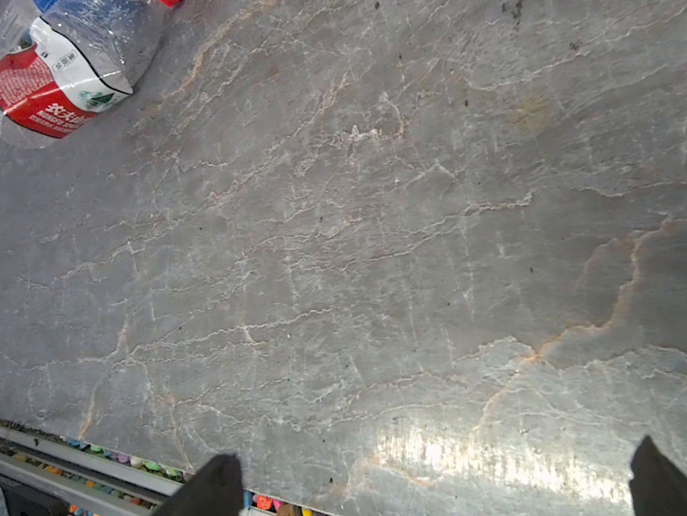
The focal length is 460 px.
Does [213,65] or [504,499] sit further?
[213,65]

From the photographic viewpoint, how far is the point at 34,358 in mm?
493

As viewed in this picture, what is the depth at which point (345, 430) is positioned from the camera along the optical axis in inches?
10.40

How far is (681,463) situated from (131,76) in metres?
0.430

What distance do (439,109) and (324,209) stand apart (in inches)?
3.52

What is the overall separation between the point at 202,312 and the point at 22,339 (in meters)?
0.261

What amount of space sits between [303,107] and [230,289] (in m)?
0.122

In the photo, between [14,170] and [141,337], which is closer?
[141,337]

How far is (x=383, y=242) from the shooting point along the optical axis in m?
0.252

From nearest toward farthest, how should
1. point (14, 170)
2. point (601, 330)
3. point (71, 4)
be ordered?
point (601, 330)
point (71, 4)
point (14, 170)

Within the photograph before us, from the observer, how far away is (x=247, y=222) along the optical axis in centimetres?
32.1

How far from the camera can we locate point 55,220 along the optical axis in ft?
1.593

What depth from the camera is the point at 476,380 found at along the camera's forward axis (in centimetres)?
21.5

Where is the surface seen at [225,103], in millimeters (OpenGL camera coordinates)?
(-79, 103, -341)

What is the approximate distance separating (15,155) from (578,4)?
570mm

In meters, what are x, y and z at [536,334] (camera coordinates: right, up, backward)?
(0.088, -0.032, -0.198)

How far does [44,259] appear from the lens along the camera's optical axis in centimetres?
49.4

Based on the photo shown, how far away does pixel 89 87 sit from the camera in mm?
376

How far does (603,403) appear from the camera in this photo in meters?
0.179

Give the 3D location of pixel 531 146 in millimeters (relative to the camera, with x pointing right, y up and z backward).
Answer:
(89, 49, -200)

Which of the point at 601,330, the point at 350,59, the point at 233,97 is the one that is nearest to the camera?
the point at 601,330

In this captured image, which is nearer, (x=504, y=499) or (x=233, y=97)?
(x=504, y=499)

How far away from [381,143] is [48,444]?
17.38 inches
